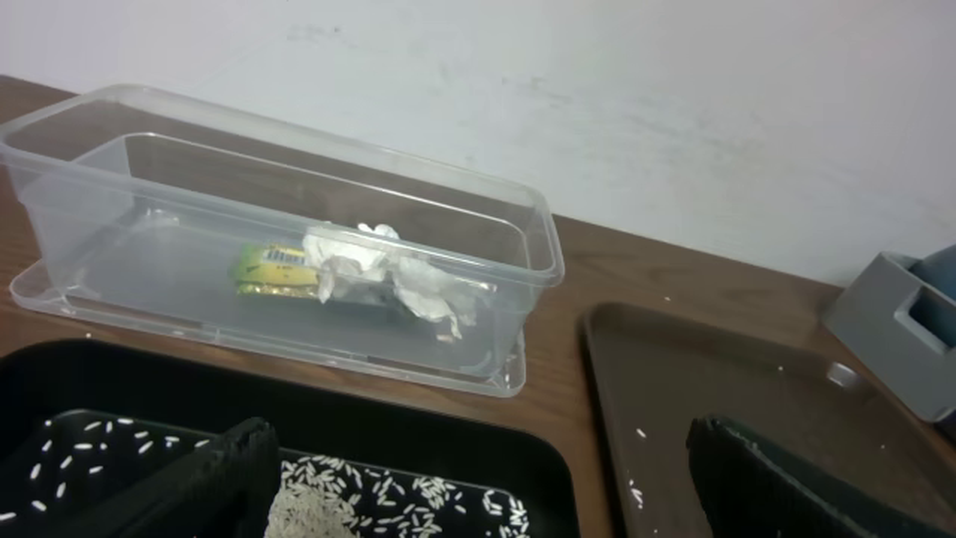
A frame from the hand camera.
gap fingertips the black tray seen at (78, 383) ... 25 centimetres.
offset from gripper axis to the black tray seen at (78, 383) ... 20 centimetres left, 8 centimetres down.
